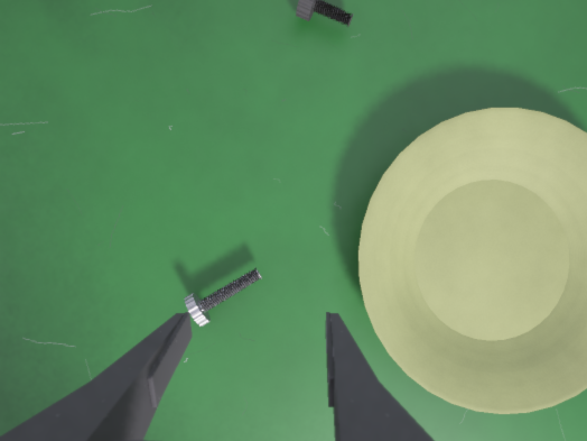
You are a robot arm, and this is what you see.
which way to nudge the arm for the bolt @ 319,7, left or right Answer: Right, as far as I can tell.
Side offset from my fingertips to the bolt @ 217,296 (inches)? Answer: Roughly 1.4in to the left.
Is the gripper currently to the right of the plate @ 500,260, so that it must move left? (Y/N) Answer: N
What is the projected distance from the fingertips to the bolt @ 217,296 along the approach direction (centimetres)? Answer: Roughly 9.1cm.
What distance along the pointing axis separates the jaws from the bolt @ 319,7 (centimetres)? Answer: Still 15.5cm.
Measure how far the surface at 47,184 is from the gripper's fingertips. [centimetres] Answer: 18.1cm.
